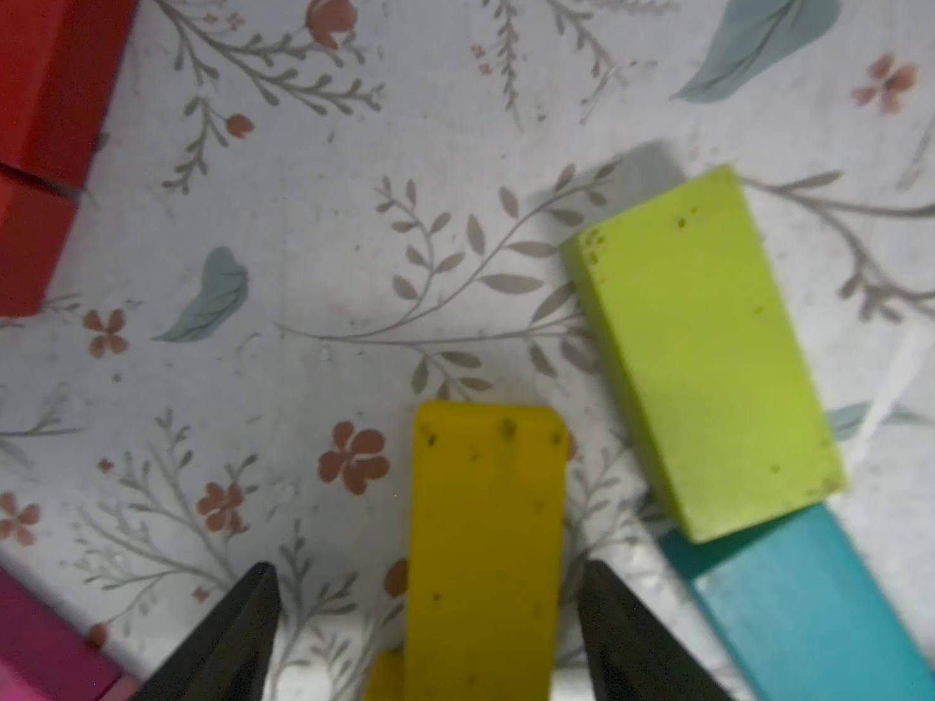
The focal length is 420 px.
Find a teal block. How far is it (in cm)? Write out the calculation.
Position in the image: (802, 617)
Endpoints: (744, 672), (877, 586)
Apparent size = √((877 - 744)² + (672 - 586)²) = 158 px
Actual size ≈ 2.8 cm
Distance from the camera = focal length × actual size / apparent size = 420 × 2.8 / 158 = 7.4 cm
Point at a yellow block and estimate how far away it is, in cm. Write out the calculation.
Position in the image: (490, 454)
Endpoints: (409, 560), (561, 567)
Apparent size = √((561 - 409)² + (567 - 560)²) = 152 px
Actual size ≈ 2.9 cm
Distance from the camera = focal length × actual size / apparent size = 420 × 2.9 / 152 = 8.0 cm
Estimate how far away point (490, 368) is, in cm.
9.5
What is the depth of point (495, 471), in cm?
8.1
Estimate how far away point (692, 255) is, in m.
0.077
